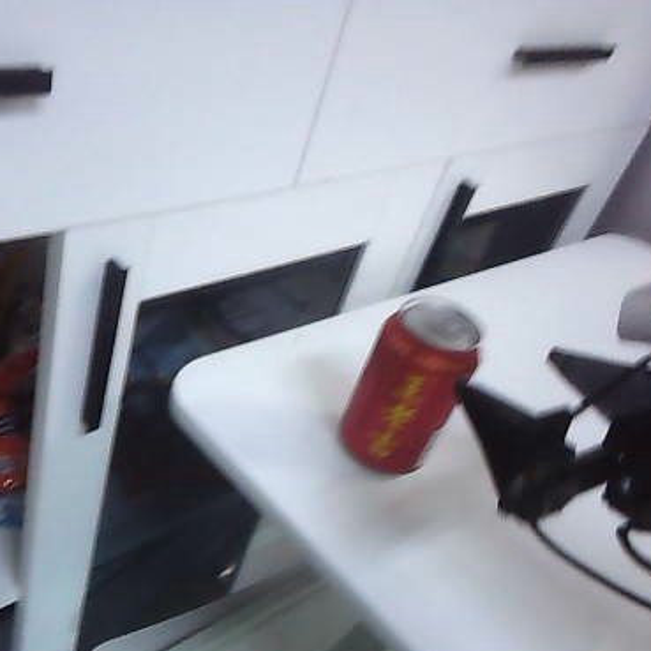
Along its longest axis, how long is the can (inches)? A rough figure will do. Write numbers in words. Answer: five inches
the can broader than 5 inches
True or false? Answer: false
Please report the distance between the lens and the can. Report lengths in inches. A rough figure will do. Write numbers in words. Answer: nineteen inches
